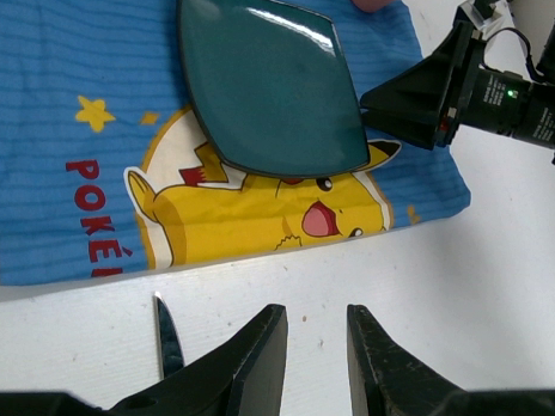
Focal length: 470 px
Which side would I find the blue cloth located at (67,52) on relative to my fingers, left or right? Pretty sure it's left.
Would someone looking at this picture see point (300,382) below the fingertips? Yes.
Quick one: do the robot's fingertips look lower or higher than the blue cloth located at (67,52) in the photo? In the photo, the robot's fingertips appear lower than the blue cloth located at (67,52).
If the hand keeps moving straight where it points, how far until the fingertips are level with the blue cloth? About 0.248 m, forward only.
